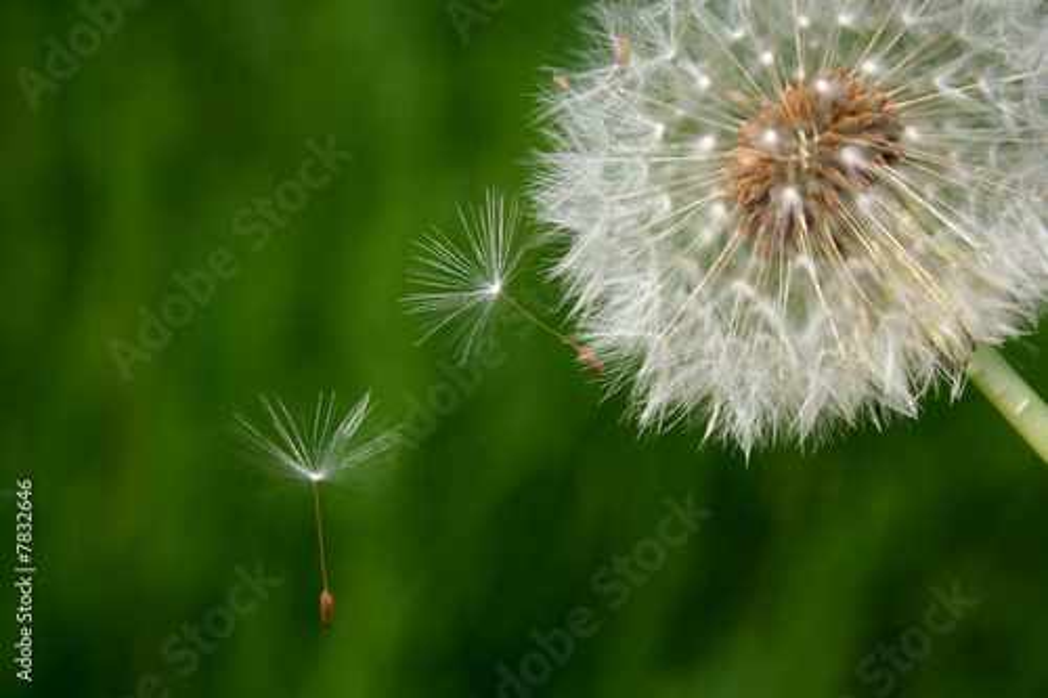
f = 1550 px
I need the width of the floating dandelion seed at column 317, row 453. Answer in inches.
0.4 inches

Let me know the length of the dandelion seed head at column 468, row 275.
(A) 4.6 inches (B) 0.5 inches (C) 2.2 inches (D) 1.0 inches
B

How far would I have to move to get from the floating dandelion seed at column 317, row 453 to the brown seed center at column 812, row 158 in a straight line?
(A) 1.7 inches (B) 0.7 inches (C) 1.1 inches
A

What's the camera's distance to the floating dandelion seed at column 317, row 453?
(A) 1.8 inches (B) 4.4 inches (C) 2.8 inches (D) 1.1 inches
B

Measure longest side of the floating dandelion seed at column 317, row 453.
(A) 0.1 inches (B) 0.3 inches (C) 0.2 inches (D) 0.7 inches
D

